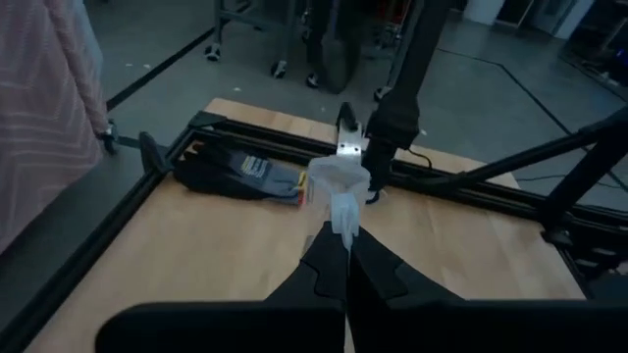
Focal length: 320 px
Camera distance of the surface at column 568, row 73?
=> 481.5 centimetres
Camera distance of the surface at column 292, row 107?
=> 239.4 centimetres
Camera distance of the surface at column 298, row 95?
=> 255.2 centimetres
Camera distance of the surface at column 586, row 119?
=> 340.4 centimetres
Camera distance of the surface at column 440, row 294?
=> 6.0 centimetres
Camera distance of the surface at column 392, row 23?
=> 336.1 centimetres
